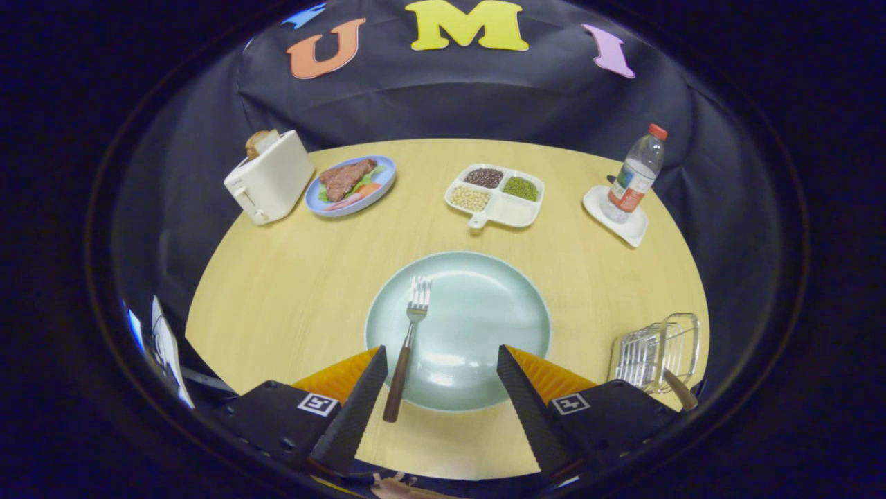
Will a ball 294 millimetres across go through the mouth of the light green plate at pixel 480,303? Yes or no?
No
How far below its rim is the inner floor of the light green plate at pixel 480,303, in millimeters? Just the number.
22
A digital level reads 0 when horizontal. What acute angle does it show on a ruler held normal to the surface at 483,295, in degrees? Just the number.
85
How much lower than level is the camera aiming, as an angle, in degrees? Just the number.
55
